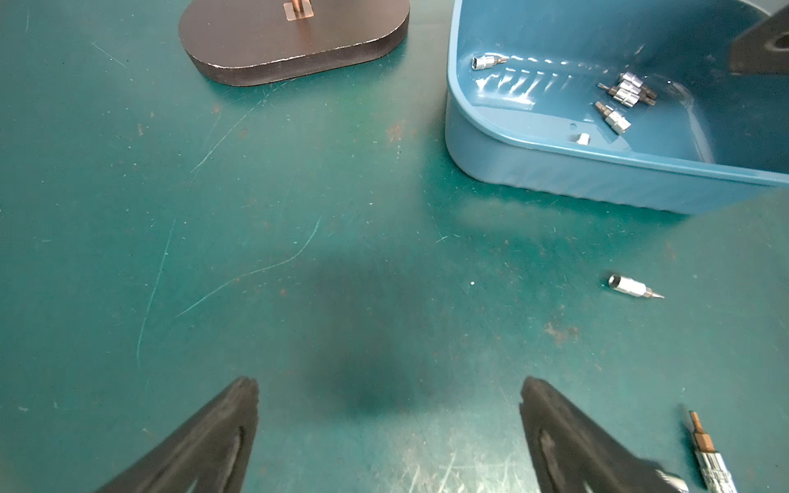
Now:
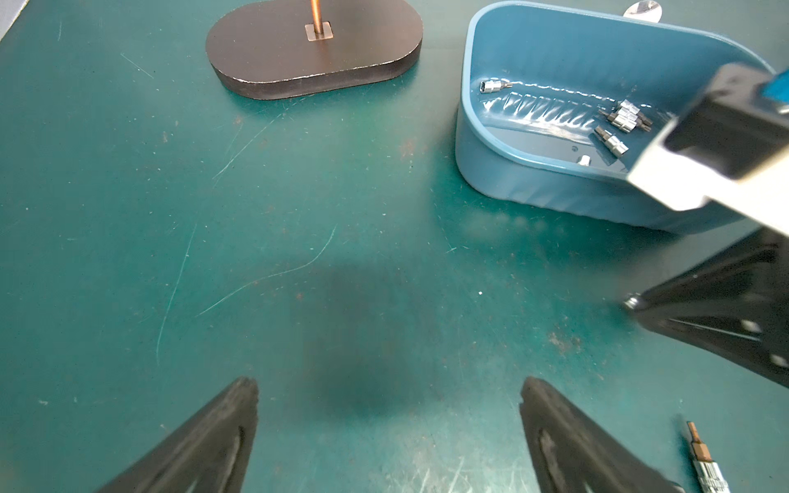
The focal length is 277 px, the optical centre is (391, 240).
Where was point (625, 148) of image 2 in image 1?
[627, 124]
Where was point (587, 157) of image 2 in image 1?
[586, 135]
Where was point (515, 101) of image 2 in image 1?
[510, 78]
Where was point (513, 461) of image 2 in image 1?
[506, 457]
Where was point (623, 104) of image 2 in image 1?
[625, 76]
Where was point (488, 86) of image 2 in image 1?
[481, 63]
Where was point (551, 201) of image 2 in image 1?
[547, 184]
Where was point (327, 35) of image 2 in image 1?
[307, 13]
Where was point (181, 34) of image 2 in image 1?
[154, 19]
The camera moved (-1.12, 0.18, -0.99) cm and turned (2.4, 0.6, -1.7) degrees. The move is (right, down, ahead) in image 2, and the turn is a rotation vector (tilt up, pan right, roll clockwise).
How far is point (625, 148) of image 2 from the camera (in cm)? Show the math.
Same point in image 1: (627, 124)
Lens distortion: small
With the camera's turn undone = (627, 124) rotated by (-2.4, -0.6, 1.7) degrees = (621, 145)
Disparity in x = 621 - 625 = -4 px, too small to triangulate
Estimated depth ≈ 24.8 cm
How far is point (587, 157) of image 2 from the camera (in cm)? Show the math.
Same point in image 1: (586, 135)
Lens distortion: small
With the camera's turn undone = (586, 135) rotated by (-2.4, -0.6, 1.7) degrees = (582, 154)
Disparity in x = 582 - 587 = -5 px, too small to triangulate
Estimated depth ≈ 24.6 cm
